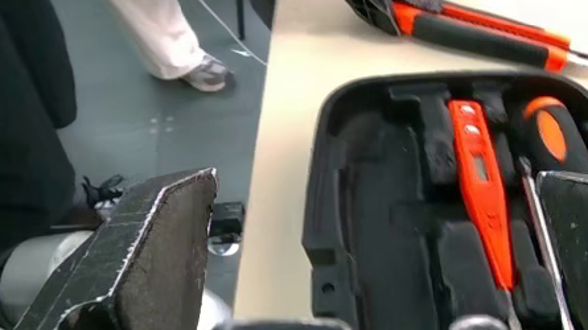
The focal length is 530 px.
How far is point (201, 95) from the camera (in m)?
1.499
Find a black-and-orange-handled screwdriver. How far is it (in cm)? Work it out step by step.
Position in the image: (480, 182)
Opposite edges: (473, 223), (508, 214)
Span in the image = √((508 − 473)² + (223 − 214)²) = 36 px
Physical span ≈ 1.6 cm
Distance from the camera = focal length × physical span ÷ span in the image = 530 × 1.6 ÷ 36 = 23.6 cm
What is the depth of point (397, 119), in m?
0.283
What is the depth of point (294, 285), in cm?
23.2
